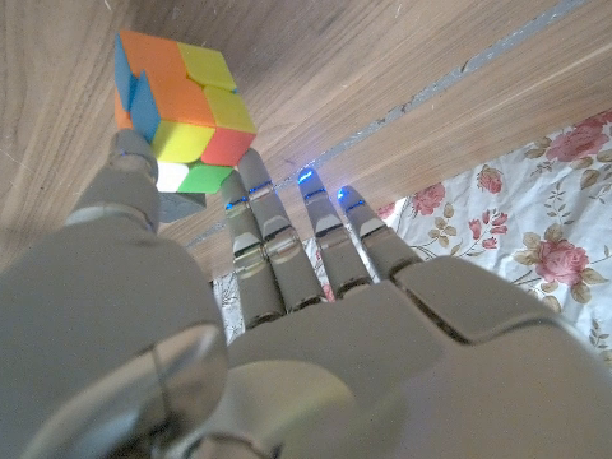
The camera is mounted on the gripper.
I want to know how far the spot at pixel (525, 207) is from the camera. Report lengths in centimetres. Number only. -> 41.9
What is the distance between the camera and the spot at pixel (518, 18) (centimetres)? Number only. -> 22.5
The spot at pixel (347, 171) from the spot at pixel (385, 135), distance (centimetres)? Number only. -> 7.8
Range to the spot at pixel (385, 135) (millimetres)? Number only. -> 339
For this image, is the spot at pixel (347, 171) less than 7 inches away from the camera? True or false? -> False.
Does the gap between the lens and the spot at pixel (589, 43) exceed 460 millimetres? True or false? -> False.
